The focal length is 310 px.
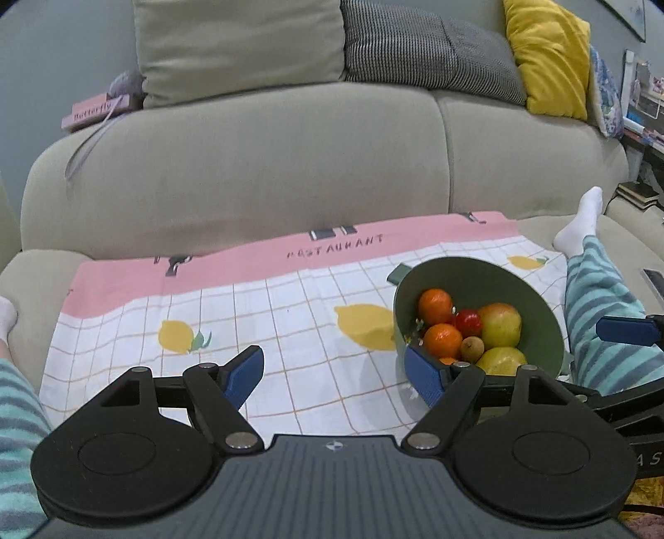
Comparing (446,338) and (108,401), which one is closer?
(108,401)

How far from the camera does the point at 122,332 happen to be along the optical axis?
0.35 meters

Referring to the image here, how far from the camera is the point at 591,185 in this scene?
68.8 cm

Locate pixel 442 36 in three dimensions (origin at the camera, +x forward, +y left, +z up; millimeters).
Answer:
(503, -244, 541)

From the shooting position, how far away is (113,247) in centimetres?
48.3

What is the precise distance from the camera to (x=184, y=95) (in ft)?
1.51

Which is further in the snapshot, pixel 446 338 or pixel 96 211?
pixel 96 211

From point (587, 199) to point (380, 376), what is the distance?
62.7 cm

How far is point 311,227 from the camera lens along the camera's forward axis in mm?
560

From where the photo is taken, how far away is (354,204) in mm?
565

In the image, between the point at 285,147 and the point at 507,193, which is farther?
the point at 507,193

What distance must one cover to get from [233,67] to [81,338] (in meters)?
0.53

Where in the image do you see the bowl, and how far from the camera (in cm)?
[535, 299], 30.8 cm

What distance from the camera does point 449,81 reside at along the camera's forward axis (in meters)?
0.55

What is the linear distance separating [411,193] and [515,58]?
1.781 ft

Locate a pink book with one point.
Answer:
(89,111)

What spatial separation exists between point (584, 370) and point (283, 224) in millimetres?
530

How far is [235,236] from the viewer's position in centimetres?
53.2

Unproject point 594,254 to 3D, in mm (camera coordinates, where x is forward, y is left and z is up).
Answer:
(375, -429, 38)
